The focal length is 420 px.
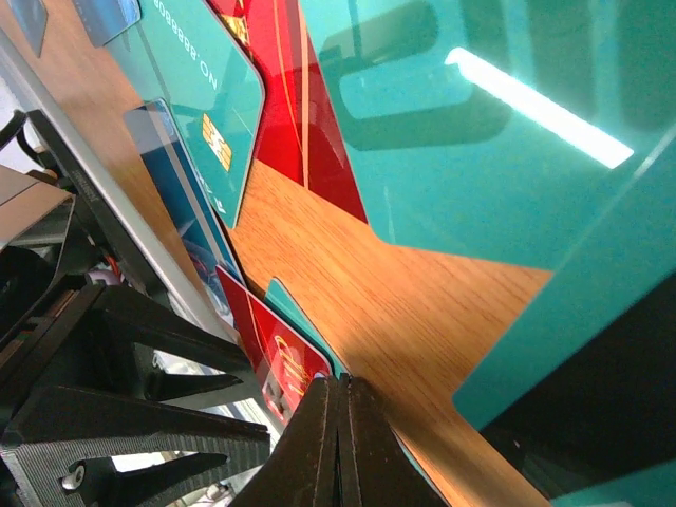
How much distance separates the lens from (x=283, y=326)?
11.3 cm

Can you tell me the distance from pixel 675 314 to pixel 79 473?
0.538ft

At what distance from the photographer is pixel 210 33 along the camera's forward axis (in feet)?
0.22

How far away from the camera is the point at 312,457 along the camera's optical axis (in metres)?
0.06

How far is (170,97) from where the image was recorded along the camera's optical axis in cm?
9.6

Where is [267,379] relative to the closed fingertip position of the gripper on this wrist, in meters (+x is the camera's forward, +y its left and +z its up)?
(0.059, 0.026, -0.014)

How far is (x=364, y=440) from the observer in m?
0.07

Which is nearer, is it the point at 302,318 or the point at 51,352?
the point at 302,318

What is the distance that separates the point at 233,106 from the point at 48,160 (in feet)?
1.01

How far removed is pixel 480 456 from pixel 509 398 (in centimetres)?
2.0

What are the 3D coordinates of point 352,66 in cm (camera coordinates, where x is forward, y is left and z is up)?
(4.7, -0.2, 2.1)

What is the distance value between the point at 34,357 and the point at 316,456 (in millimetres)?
125

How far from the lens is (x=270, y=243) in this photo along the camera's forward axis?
0.09 m

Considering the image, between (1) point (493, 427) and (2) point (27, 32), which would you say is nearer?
(1) point (493, 427)

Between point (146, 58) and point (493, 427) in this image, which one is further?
point (146, 58)

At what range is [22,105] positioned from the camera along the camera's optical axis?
0.35m

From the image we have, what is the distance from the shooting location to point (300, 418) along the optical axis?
71mm

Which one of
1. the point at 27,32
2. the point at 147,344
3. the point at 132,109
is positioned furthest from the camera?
the point at 27,32

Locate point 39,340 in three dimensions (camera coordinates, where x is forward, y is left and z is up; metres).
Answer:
(0.145, 0.104, -0.032)

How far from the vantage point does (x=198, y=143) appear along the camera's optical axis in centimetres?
9.7

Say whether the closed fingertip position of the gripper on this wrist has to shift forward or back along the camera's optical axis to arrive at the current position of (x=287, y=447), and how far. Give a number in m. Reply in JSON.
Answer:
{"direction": "back", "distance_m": 0.033}

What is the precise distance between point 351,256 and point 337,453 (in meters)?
0.03

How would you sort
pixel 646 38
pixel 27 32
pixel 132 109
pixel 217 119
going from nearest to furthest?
pixel 646 38 < pixel 217 119 < pixel 132 109 < pixel 27 32

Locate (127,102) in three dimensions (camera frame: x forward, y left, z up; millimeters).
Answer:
(128, 65, 46)

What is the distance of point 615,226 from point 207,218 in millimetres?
106

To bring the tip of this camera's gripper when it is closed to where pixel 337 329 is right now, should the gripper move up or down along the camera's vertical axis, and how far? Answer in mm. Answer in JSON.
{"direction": "up", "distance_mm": 17}

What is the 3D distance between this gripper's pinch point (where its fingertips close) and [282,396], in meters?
0.06
